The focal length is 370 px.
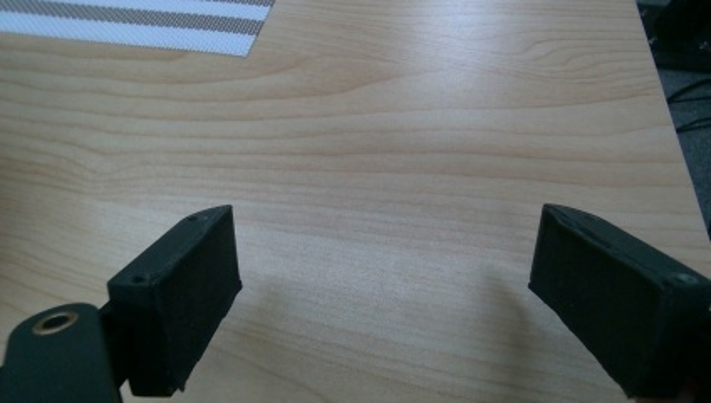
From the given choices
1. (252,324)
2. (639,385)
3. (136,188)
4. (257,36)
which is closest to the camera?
(639,385)

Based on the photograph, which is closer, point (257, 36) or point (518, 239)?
point (518, 239)

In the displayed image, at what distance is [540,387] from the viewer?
9.8 centimetres

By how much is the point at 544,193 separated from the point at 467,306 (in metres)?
0.05

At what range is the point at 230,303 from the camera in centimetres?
8.7

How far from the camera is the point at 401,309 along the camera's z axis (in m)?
0.11

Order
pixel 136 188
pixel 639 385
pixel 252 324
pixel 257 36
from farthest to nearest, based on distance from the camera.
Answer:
pixel 257 36
pixel 136 188
pixel 252 324
pixel 639 385

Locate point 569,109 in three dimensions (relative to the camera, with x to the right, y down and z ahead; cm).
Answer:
(8.6, -3.6, 14.5)

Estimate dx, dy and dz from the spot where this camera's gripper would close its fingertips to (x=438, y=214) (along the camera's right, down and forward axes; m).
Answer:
(0.020, -0.002, 0.012)

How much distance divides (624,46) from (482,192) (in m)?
0.11

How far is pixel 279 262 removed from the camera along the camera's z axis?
0.12 m

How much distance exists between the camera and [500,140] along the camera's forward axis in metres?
0.14

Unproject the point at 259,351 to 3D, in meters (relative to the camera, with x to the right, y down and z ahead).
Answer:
(-0.027, 0.043, 0.104)

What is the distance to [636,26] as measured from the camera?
0.17 metres

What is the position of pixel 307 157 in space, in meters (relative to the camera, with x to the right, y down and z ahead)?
(-0.018, -0.016, 0.136)

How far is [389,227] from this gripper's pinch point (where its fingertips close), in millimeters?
10

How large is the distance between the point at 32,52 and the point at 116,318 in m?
0.18

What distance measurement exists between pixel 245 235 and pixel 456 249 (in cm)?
7.0

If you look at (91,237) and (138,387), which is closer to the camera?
(138,387)

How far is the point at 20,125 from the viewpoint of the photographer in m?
0.15

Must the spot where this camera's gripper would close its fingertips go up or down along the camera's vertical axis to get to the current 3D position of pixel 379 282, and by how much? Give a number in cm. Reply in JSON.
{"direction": "down", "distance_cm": 1.9}

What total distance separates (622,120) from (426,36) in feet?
0.29

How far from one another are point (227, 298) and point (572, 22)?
191 millimetres

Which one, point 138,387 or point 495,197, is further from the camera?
point 495,197

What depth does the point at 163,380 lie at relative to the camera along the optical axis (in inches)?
2.52

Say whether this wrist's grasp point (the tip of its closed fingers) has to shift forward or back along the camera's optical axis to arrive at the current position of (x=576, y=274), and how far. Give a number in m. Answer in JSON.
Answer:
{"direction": "back", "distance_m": 0.036}

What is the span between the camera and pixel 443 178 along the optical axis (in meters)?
0.13
